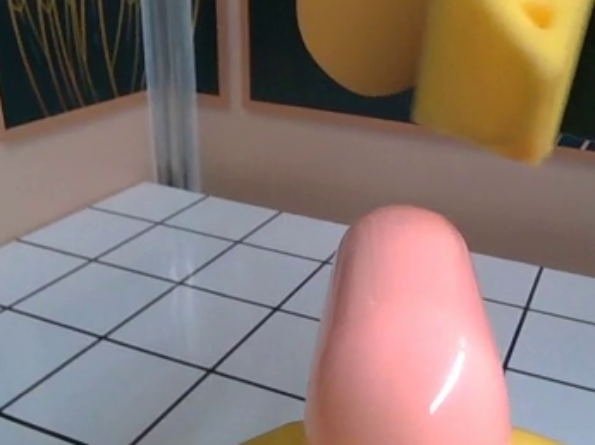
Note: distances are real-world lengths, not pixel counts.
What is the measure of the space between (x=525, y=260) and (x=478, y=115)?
68.2 cm

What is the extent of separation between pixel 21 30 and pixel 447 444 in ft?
2.34

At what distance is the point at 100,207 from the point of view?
2.639ft

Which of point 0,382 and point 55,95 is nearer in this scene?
point 0,382

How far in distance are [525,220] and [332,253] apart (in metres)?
0.22

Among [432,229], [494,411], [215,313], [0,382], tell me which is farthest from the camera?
[215,313]

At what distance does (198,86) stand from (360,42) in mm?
228

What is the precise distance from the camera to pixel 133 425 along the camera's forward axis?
463 mm

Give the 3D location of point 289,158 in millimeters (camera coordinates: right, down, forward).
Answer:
(-7, -78, 845)

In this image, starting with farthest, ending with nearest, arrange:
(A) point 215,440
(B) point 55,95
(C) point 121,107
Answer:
(C) point 121,107 > (B) point 55,95 > (A) point 215,440

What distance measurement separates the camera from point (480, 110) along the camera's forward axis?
9.9 centimetres

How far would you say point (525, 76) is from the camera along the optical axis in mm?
88

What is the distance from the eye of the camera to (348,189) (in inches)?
32.25

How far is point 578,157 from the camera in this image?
68.0cm

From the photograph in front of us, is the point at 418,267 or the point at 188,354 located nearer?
the point at 418,267

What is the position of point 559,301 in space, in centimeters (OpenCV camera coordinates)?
(24.3, 7.4, 60.7)

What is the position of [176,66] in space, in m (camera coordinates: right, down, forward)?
(-0.145, -0.191, 0.854)

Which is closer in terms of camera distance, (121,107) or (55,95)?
(55,95)

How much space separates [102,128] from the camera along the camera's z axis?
0.81 m

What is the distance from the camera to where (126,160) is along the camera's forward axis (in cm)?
85.4

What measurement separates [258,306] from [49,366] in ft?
0.56

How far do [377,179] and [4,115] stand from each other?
39.2 centimetres

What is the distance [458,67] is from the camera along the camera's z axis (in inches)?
4.04
